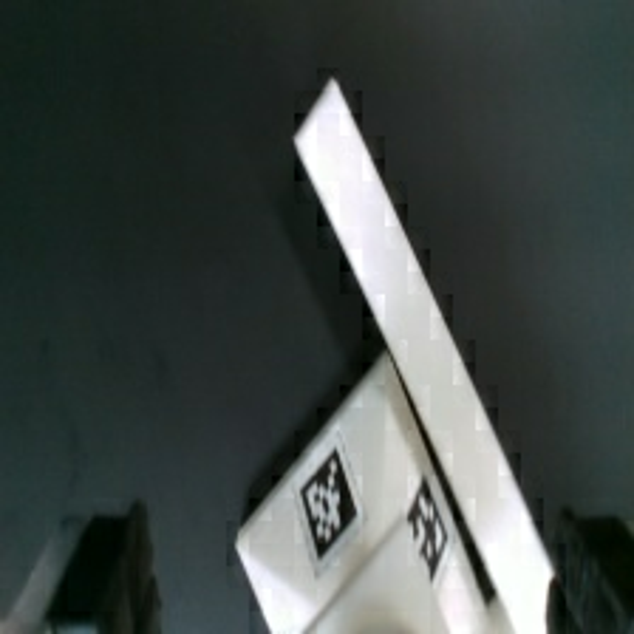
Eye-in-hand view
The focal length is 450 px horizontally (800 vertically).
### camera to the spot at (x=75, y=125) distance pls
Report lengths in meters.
0.201 m, roughly.

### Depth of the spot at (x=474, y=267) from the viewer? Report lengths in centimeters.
It's 20.9 cm away.

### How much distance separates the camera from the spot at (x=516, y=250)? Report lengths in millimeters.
About 209 mm.

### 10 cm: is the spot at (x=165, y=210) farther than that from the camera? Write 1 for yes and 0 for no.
1

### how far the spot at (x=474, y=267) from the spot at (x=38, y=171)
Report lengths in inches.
About 7.9 in.

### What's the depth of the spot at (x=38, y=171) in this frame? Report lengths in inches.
I'd say 8.0 in.

